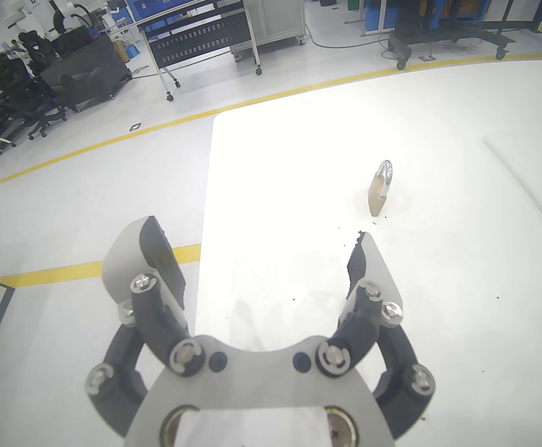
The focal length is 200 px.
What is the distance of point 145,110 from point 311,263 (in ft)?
9.37

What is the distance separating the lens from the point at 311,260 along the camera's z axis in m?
0.24

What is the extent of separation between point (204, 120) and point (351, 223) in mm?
1985

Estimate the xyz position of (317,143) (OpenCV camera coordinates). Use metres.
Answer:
(0.093, -0.136, 0.341)

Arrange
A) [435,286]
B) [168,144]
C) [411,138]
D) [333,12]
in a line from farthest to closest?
[333,12], [168,144], [411,138], [435,286]

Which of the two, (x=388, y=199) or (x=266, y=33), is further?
(x=266, y=33)

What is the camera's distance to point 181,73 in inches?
109.90

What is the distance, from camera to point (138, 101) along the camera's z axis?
2515 millimetres

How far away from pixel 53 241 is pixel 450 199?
2.06 m

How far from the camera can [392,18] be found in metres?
2.03

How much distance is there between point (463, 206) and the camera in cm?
23.3

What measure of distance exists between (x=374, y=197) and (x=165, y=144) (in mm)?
1921

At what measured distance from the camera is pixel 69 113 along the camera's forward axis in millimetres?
2968

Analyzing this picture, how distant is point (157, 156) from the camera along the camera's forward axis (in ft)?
5.48

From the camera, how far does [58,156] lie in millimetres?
2148

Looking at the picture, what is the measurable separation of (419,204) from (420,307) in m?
0.13

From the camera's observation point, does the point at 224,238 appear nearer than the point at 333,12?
Yes

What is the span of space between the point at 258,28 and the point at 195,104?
129.2cm

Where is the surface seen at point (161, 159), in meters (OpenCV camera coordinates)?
(-0.826, -0.524, 1.636)

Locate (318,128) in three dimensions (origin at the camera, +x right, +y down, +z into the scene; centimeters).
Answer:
(10.1, -17.0, 36.0)

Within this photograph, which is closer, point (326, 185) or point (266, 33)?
point (326, 185)

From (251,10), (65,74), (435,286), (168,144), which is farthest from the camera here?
(65,74)

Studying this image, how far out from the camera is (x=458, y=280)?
0.643ft
